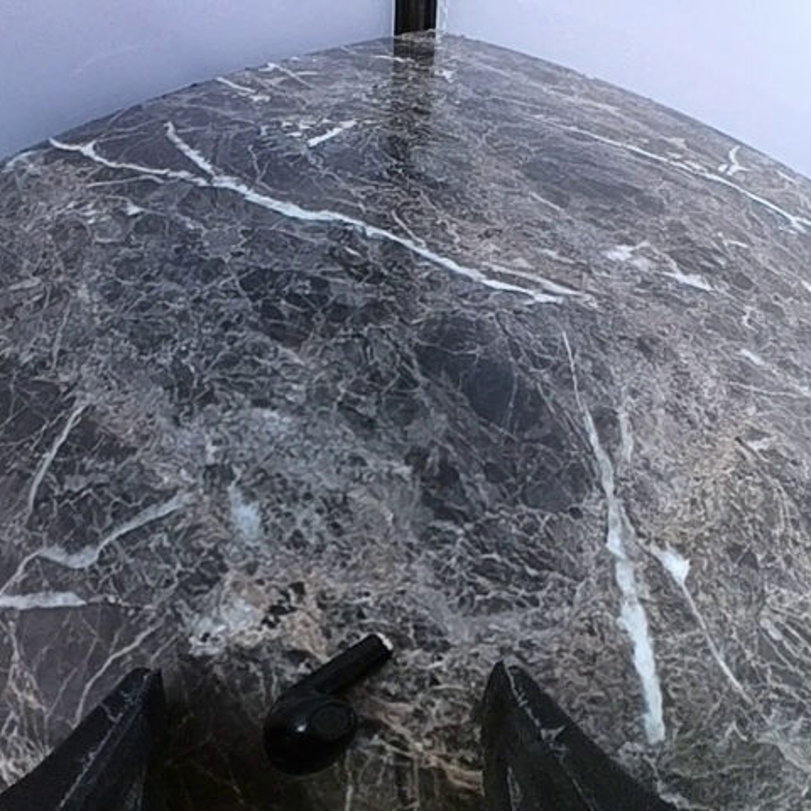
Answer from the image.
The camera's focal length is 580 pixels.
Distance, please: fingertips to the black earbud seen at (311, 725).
About 0.008 m

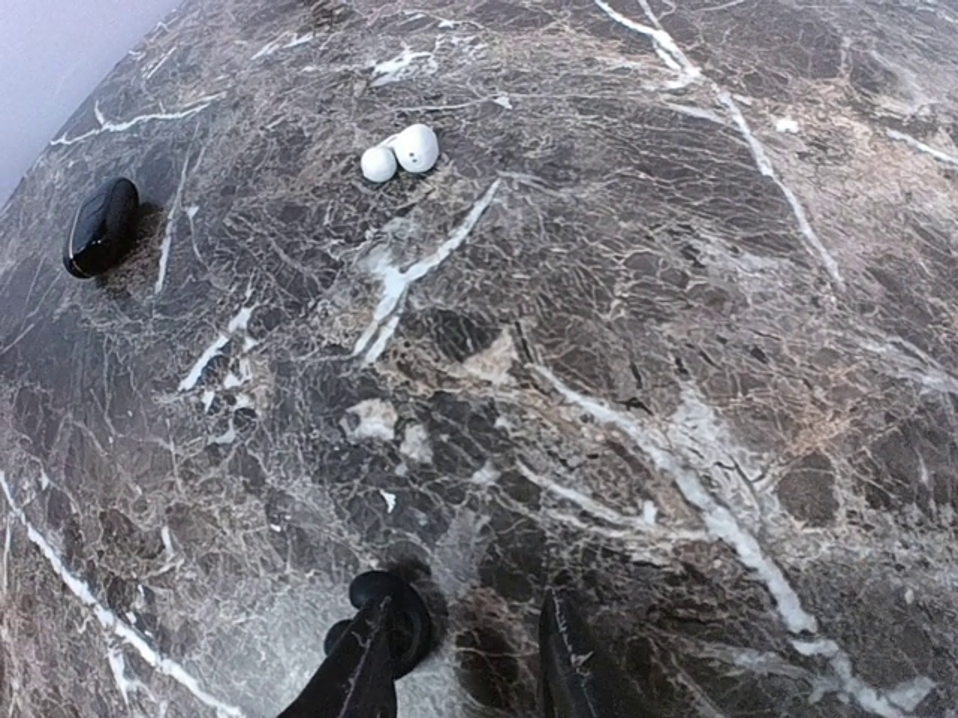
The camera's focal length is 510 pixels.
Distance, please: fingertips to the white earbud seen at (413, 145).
About 0.136 m

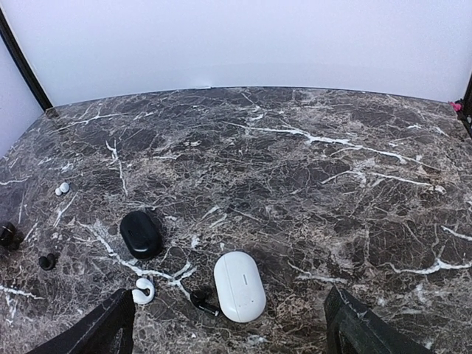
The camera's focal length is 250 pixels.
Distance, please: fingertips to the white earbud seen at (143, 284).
About 0.171 m

